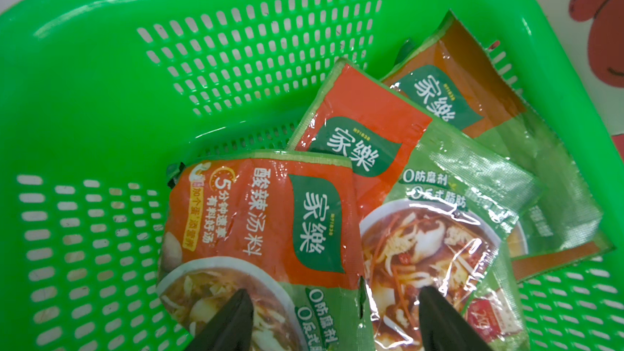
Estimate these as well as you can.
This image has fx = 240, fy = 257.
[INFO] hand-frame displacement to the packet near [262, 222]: 3.8 cm to the left, 0.6 cm up and 3.7 cm forward
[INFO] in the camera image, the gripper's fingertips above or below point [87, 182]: below
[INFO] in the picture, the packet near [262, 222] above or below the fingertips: above
